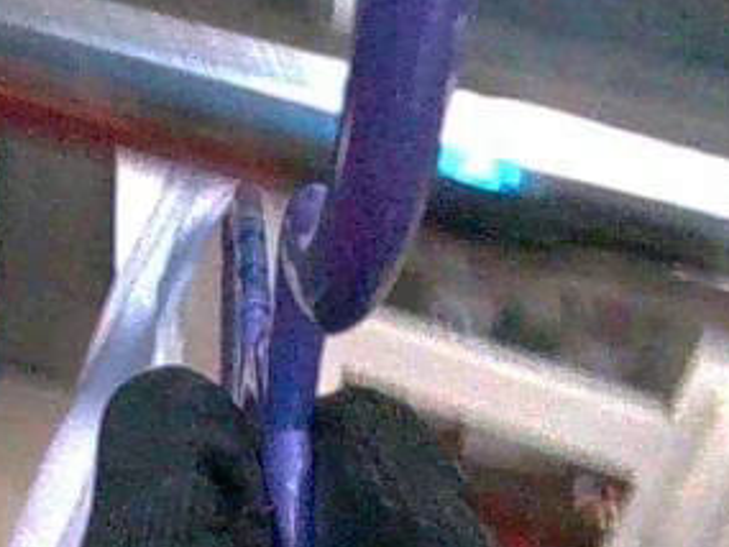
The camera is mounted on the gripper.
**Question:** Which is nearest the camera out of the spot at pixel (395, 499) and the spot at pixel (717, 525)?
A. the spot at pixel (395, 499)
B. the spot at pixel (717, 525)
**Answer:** A.

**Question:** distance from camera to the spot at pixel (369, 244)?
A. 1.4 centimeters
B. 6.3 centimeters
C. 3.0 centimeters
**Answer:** B.

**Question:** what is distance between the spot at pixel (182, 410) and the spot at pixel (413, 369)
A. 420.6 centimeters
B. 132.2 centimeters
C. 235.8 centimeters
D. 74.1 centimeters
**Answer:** D.

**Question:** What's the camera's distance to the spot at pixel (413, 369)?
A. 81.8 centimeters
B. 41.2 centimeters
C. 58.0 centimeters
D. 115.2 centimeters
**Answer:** A.

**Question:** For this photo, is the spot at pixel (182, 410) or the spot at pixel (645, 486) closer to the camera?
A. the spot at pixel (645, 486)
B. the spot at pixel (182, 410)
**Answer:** B.

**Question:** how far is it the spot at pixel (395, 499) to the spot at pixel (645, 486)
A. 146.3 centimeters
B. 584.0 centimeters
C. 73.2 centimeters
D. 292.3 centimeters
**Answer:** C.

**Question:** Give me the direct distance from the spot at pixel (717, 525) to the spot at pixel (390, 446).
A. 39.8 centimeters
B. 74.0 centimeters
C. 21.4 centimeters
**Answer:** B.

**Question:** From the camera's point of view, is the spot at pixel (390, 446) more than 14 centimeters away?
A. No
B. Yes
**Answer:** A.

